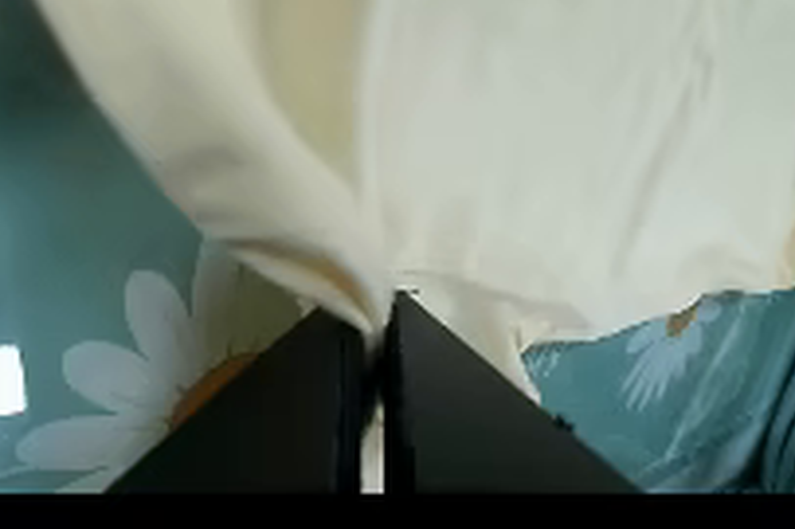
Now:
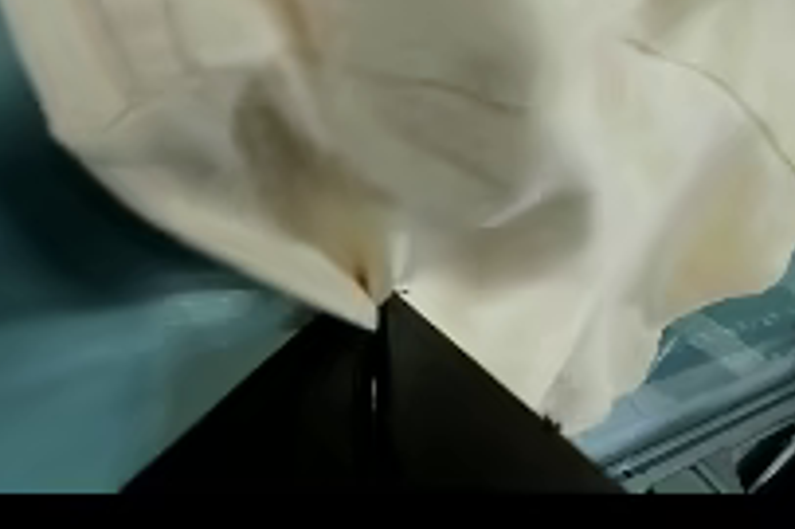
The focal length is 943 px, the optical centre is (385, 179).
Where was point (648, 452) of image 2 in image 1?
out of view
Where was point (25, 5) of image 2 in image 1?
out of view
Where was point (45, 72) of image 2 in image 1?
out of view
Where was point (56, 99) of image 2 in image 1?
out of view
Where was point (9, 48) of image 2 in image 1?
out of view
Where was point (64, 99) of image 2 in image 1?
out of view
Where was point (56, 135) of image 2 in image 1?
out of view
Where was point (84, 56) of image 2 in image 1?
out of view
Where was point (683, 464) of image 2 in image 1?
out of view
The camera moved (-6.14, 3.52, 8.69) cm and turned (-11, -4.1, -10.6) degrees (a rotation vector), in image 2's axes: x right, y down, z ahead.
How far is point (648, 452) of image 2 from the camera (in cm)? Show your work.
Match in image 1: out of view, so can't triangulate
Depth ~ 40.2 cm
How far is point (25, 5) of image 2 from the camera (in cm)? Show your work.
Match in image 1: out of view, so can't triangulate
Depth ~ 10.2 cm
